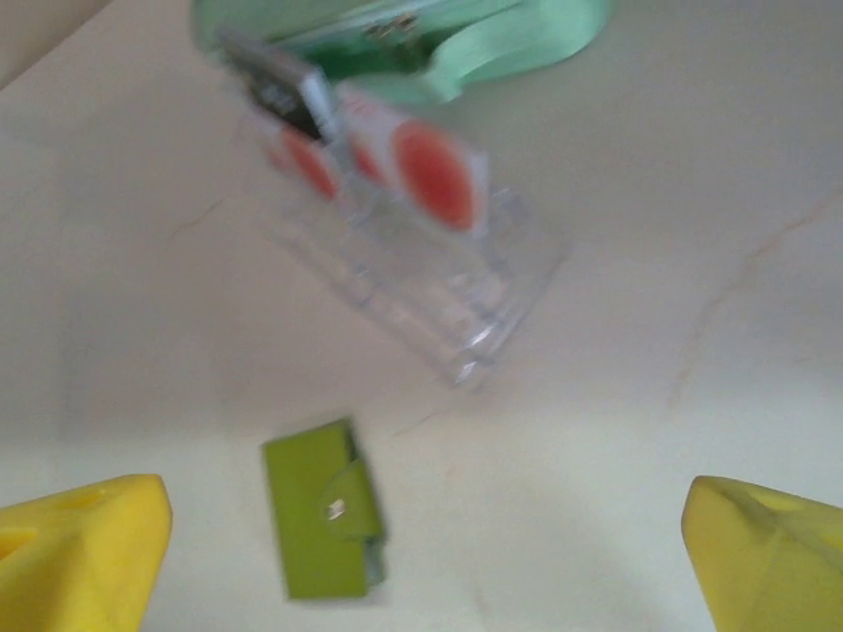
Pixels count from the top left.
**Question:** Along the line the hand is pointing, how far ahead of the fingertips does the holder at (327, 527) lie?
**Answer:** 0.165 m

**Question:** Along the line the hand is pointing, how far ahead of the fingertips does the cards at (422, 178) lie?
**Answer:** 0.165 m

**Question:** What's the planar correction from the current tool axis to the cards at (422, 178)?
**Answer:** left 0.002 m; up 0.023 m

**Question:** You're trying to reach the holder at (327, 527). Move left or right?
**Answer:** left

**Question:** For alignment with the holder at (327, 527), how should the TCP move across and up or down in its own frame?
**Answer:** left 0.062 m; down 0.197 m

